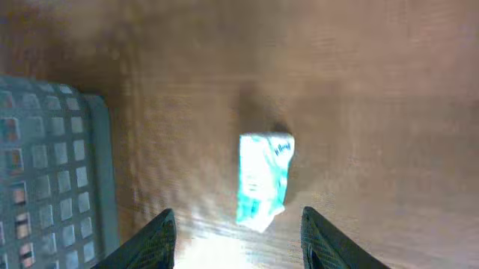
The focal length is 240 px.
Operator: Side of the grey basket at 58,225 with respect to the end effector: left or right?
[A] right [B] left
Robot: [B] left
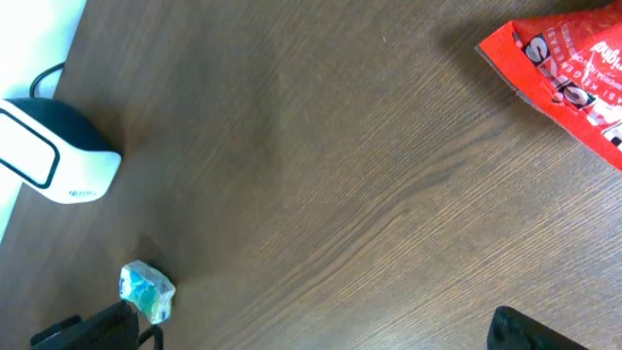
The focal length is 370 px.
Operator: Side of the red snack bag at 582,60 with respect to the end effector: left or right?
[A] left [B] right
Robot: [B] right
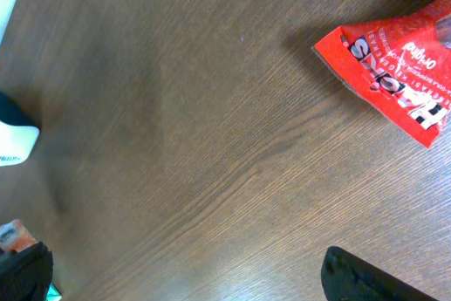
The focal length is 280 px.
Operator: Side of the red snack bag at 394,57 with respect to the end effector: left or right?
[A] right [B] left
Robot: [A] right
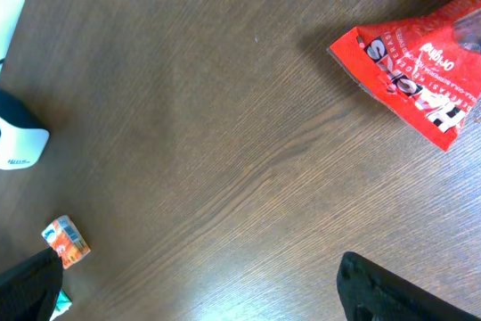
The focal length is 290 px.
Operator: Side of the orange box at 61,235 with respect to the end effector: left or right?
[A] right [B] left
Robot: [B] left
